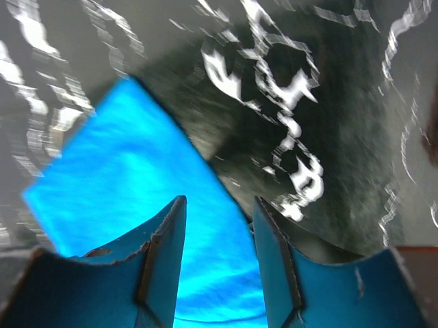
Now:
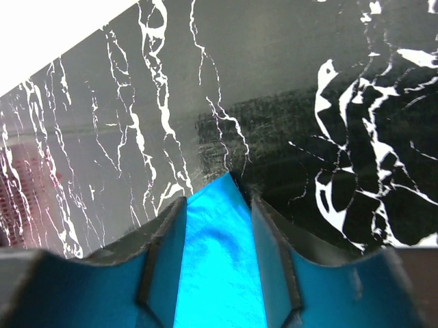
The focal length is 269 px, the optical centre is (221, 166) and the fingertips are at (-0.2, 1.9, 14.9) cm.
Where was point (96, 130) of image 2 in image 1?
out of view
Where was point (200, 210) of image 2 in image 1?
[108, 127]
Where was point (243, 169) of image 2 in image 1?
[142, 68]
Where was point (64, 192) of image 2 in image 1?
out of view
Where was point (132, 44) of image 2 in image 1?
out of view
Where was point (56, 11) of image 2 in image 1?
out of view
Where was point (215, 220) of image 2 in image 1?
[126, 133]
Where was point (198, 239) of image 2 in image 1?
[112, 157]
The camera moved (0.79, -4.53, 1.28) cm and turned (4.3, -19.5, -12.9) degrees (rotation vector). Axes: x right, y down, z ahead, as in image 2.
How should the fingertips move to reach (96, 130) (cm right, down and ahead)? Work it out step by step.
In image 1: out of view, so can't triangulate
Depth by eye: about 23.4 cm
Right of the camera = (x - centre x) * depth / focal length = (96 - 221) * 23.4 / 269 = -10.9 cm
Down from the camera = (y - centre y) * depth / focal length = (130 - 166) * 23.4 / 269 = -3.1 cm
Offset = (right, down, depth) - fingertips = (-10.9, -3.1, 23.4) - (-0.2, 1.9, 14.9) = (-10.7, -5.0, 8.5) cm
Between the fingers? no
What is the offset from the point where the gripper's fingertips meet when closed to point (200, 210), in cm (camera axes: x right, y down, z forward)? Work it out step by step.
In image 1: (108, 127)
Lens distortion: small
Without the rotation = (108, 127) rotated by (-4.3, 19.5, 12.9) degrees = (214, 137)
Disparity in y = 137 - 210 = -73 px
Pixels from centre = 137 - 166 = -29 px
Depth = (focal length * move down - pixels from centre * move ahead) / disparity = (269 * (-4.53) - (-29) * 1.28) / (-73) = (-1218.57 - (-37.12)) / (-73) = -1181.45 / (-73) = 16.2 cm
Right of the camera = (x - centre x) * depth / focal length = (200 - 221) * 16.2 / 269 = -1.3 cm
Down from the camera = (y - centre y) * depth / focal length = (210 - 166) * 16.2 / 269 = 2.6 cm
Offset = (right, down, depth) - fingertips = (-1.3, 2.6, 16.2) - (-0.2, 1.9, 14.9) = (-1.1, 0.7, 1.3) cm
Between the fingers? maybe
